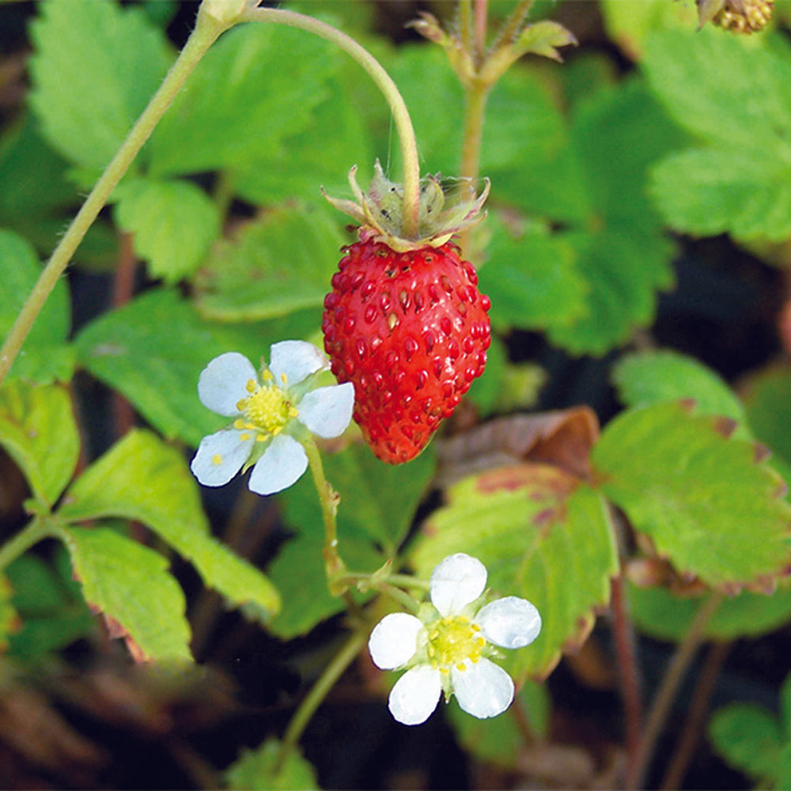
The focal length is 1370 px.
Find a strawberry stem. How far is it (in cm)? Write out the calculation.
Pixel: (380, 84)
Edges: (295, 11), (417, 234)
Size in the image = sqrt((417 - 295)^2 + (234 - 11)^2) = 254 px
Physical size: about 2.0 cm
Depth = focal length * physical size / size in the image = 1370 * 2.0 / 254 = 10.8 cm
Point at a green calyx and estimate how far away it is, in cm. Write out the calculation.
Pixel: (429, 210)
Edges: (325, 196), (485, 213)
Size in the image = sqrt((485 - 325)^2 + (213 - 196)^2) = 161 px
Physical size: about 1.4 cm
Depth = focal length * physical size / size in the image = 1370 * 1.4 / 161 = 11.9 cm
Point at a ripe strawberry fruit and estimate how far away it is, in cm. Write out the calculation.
Pixel: (405, 330)
Edges: (379, 168), (405, 460)
Size in the image = sqrt((405 - 379)^2 + (460 - 168)^2) = 293 px
Physical size: about 2.5 cm
Depth = focal length * physical size / size in the image = 1370 * 2.5 / 293 = 11.7 cm
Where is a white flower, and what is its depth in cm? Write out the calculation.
Pixel: (453, 645)
Edges: (391, 711), (505, 597)
Size in the image = sqrt((505 - 391)^2 + (711 - 597)^2) = 161 px
Physical size: about 1.3 cm
Depth = focal length * physical size / size in the image = 1370 * 1.3 / 161 = 11.1 cm
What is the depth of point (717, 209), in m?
0.166
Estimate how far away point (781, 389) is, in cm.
20.2
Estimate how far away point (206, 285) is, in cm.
16.1
